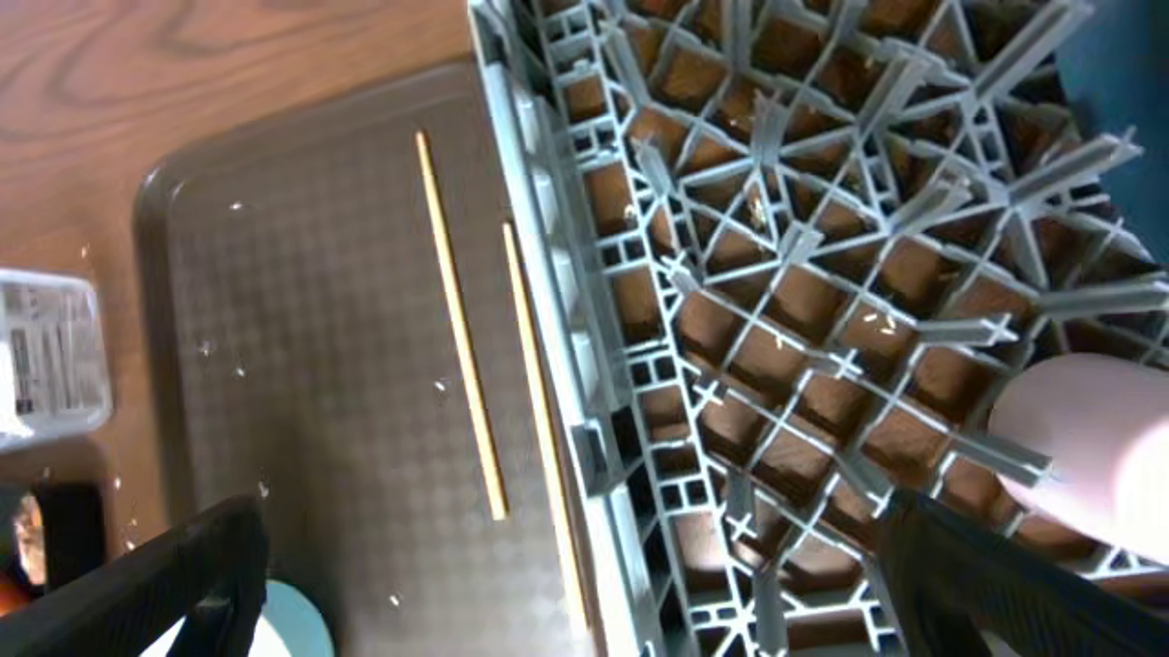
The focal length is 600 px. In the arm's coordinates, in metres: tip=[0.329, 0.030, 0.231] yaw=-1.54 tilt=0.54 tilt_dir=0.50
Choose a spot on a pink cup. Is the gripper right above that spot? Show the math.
Pink cup: at (1096, 448)
Spot straight below the gripper: (692, 414)
Gap right in the image ≈ 0.141 m
Gap up in the image ≈ 0.001 m
Image right, in the arm's axes = (cos(yaw), sin(yaw)) = (cos(-1.54), sin(-1.54)) = (0.031, -1.000)
Image up, in the arm's axes = (-sin(yaw), cos(yaw)) = (1.000, 0.031)
Move = gap right × image right + gap up × image up = 0.141 × (0.031, -1.000) + 0.001 × (1.000, 0.031) = (0.005, -0.141) m
New position = tip + move = (0.329, 0.030) + (0.005, -0.141) = (0.334, -0.111) m
Distance to move = √(0.005² + (-0.141)²) = 0.141 m
Lined up (within 0.02 m)? 0.141 ≥ 0.02, so no
